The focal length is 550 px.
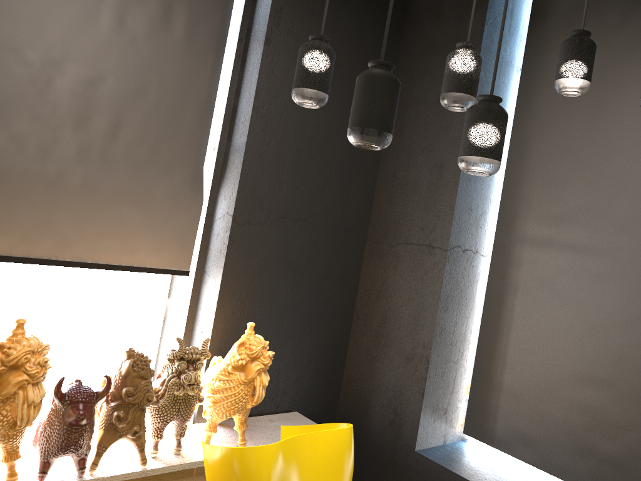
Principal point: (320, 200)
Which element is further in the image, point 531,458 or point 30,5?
point 531,458

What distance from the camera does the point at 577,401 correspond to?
3.07m

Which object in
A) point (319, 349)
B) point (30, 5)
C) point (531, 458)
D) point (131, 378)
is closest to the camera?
point (131, 378)

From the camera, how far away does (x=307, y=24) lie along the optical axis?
3368 mm

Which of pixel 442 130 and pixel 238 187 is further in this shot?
pixel 442 130

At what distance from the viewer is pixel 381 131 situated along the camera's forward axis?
22.2 meters

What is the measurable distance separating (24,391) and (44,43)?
1.58 metres

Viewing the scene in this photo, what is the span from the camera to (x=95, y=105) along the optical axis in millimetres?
2813

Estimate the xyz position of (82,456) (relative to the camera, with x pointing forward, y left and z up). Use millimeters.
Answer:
(2274, 978, -1050)

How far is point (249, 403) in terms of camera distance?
109 inches

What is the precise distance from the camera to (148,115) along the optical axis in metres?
3.00

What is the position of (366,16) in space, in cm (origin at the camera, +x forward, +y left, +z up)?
(369, -31, 122)

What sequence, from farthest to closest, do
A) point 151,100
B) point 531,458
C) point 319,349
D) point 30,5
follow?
point 319,349 → point 531,458 → point 151,100 → point 30,5

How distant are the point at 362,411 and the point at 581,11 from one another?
2887 millimetres

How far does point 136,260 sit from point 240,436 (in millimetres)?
1076

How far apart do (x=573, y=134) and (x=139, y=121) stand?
2.51 m

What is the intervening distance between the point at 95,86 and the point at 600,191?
281 cm

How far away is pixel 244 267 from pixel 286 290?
0.36 metres

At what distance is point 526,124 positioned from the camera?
3563 millimetres

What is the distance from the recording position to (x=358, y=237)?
3.80 metres

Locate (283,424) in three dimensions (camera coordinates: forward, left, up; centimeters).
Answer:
(327, 22, -132)

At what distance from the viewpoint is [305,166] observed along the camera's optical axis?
136 inches

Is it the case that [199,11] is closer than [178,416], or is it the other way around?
[178,416]
